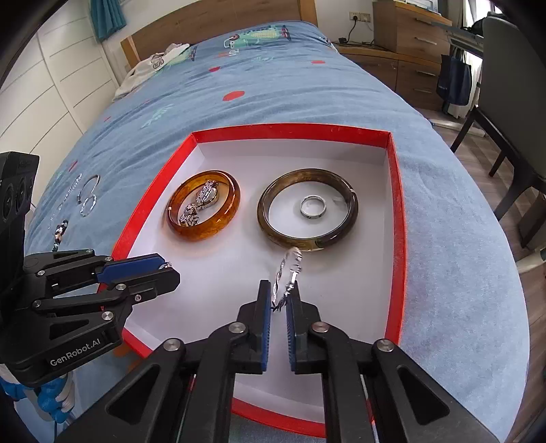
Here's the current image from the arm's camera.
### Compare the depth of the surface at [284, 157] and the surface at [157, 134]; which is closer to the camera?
The surface at [284, 157].

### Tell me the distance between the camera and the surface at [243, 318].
0.087m.

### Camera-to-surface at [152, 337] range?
0.129m.

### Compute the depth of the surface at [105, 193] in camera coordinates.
0.241m.

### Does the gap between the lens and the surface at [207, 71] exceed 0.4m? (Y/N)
Y.

